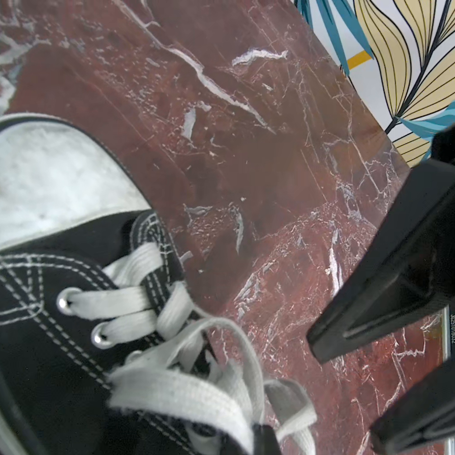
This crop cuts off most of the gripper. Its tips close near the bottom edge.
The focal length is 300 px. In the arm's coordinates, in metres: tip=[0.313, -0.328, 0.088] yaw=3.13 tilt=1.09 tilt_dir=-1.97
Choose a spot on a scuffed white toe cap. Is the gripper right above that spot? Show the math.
Scuffed white toe cap: at (47, 181)
Going straight down, the gripper lands at: (189, 437)
Gap right in the picture: about -0.075 m
Gap up in the picture: about 0.080 m
Picture right, in the arm's axes = (cos(yaw), sin(yaw)) = (cos(3.13), sin(3.13)) = (-1.000, 0.012)
Picture up, in the arm's axes = (-sin(yaw), cos(yaw)) = (-0.012, -1.000)
Move = gap right * picture right + gap up * picture up = -0.075 * (-1.000, 0.012) + 0.080 * (-0.012, -1.000) = (0.074, -0.081) m
Target = tip + move = (0.313, -0.328) + (0.074, -0.081) = (0.387, -0.409) m
Distance to move = sqrt(0.074^2 + (-0.081)^2) = 0.110 m
Lined up (within 0.02 m)? 0.110 >= 0.02, so no
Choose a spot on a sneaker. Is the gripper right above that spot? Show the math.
Sneaker: at (70, 326)
Going straight down, the gripper lands at: (189, 437)
Gap right in the picture: about -0.053 m
Gap up in the picture: about 0.034 m
Picture right, in the arm's axes = (cos(yaw), sin(yaw)) = (cos(3.13), sin(3.13)) = (-1.000, 0.012)
Picture up, in the arm's axes = (-sin(yaw), cos(yaw)) = (-0.012, -1.000)
Move = gap right * picture right + gap up * picture up = -0.053 * (-1.000, 0.012) + 0.034 * (-0.012, -1.000) = (0.053, -0.035) m
Target = tip + move = (0.313, -0.328) + (0.053, -0.035) = (0.366, -0.363) m
Distance to move = sqrt(0.053^2 + (-0.035)^2) = 0.064 m
Lined up (within 0.02 m)? 0.064 >= 0.02, so no
